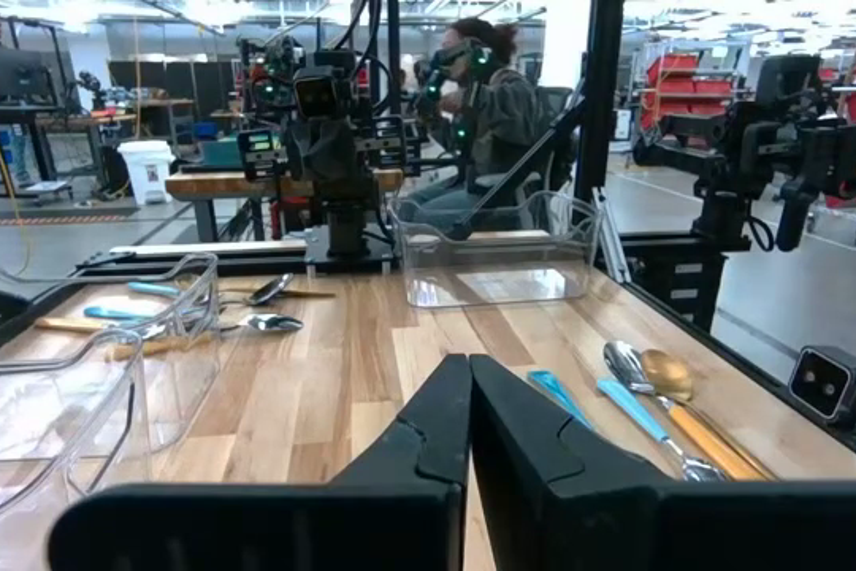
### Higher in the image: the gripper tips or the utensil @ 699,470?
the gripper tips

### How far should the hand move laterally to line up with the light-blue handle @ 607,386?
right by 0.149 m

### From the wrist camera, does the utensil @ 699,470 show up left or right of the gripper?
right

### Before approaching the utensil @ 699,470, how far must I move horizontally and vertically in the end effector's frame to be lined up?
right by 0.178 m and down by 0.180 m

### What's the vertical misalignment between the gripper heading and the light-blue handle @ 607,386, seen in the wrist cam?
down by 0.175 m

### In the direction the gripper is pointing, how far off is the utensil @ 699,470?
~0.189 m

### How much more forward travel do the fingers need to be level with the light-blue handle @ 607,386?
~0.293 m

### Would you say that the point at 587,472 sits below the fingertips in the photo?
yes

